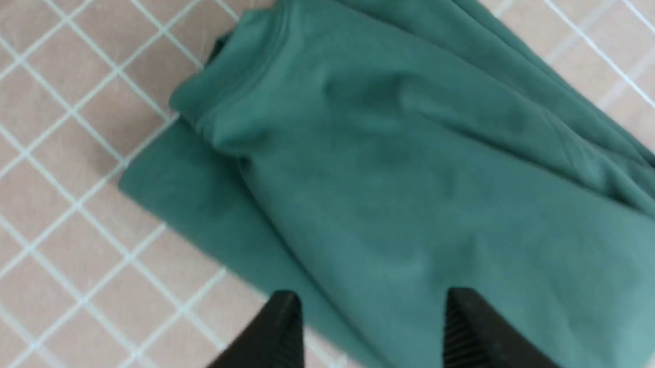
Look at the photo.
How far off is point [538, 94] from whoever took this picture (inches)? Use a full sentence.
The camera is separated from point [538, 94] by 13.3 in.
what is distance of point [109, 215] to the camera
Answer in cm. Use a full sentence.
In this image, the depth of point [109, 215] is roughly 34.3 cm.
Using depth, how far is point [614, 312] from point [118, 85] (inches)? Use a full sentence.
The Euclidean distance from point [614, 312] to point [118, 85] measures 13.0 in.
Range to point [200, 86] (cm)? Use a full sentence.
Measured from the camera, point [200, 86] is 30.0 cm away.
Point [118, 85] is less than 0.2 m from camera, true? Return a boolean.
false
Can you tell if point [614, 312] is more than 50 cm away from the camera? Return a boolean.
false
